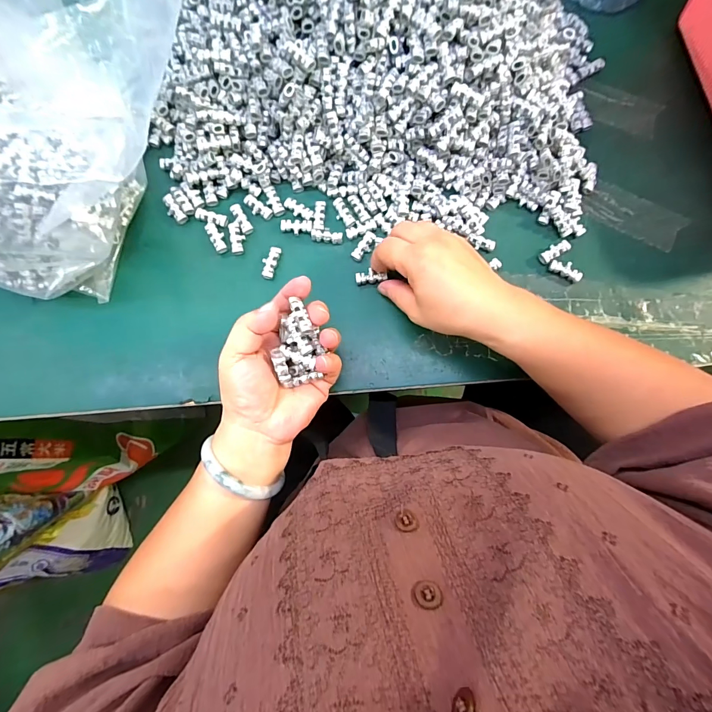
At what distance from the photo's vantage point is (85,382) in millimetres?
330

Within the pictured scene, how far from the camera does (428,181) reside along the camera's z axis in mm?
355

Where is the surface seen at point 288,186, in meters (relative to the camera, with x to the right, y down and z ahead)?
(-0.067, -0.167, 0.359)

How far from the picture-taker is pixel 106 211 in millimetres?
307

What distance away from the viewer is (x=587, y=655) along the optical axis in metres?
0.148

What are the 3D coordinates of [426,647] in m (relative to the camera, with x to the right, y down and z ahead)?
(0.031, 0.128, 0.160)

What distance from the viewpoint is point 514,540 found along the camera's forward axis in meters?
0.185

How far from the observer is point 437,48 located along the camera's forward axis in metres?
0.307

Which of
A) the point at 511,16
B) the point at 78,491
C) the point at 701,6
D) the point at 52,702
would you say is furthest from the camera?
the point at 78,491

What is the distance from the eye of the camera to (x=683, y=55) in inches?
15.45

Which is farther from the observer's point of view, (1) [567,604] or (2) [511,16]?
(2) [511,16]

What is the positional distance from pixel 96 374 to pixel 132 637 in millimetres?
214

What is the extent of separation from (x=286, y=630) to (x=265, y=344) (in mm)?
183

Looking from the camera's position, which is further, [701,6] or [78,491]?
[78,491]

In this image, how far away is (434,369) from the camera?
33.7cm

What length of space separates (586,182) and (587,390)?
219mm

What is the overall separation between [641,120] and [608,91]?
0.150 ft

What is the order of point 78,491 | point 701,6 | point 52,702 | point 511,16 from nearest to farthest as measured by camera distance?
point 52,702, point 511,16, point 701,6, point 78,491

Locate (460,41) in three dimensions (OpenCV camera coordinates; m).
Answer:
(0.090, -0.270, 0.313)

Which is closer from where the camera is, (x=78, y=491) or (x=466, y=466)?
(x=466, y=466)

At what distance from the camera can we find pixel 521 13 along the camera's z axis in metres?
0.328

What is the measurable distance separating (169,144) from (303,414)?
0.309 metres

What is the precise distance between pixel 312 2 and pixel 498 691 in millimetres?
474
